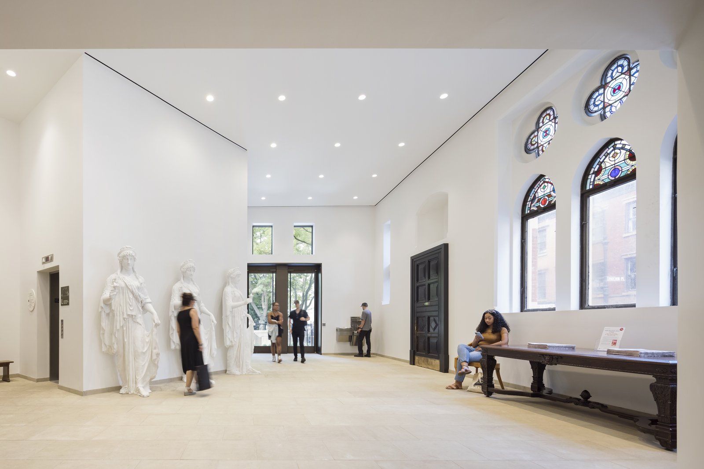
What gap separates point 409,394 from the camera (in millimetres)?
7176

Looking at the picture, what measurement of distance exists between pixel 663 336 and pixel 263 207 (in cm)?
1336

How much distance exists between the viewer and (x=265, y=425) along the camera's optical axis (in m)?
4.99

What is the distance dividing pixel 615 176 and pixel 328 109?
481 cm

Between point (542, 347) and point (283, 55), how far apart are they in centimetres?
493

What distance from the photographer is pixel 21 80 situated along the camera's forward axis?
799 centimetres

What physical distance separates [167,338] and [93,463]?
490cm

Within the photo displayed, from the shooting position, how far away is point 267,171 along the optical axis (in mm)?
12836

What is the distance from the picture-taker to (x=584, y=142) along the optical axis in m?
6.39

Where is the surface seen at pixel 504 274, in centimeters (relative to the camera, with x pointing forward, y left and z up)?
(808, -231, -61)

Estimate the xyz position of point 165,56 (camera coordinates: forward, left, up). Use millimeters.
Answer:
(7113, 2491, 2388)

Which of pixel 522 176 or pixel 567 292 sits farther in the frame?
pixel 522 176

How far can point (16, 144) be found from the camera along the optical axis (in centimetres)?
959

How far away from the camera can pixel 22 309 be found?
923cm

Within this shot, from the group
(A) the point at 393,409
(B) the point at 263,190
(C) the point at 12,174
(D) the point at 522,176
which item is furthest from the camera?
(B) the point at 263,190

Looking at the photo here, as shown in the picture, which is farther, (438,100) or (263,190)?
(263,190)

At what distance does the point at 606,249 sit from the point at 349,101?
15.0 ft

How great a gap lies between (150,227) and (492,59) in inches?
220

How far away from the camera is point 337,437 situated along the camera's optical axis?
451 cm

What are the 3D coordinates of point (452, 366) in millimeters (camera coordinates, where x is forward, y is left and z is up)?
(9875, -1874, -2458)

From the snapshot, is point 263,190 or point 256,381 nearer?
point 256,381

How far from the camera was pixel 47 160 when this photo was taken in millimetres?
8367

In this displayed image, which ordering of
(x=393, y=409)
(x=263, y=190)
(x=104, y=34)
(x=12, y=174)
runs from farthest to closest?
(x=263, y=190) > (x=12, y=174) > (x=393, y=409) > (x=104, y=34)
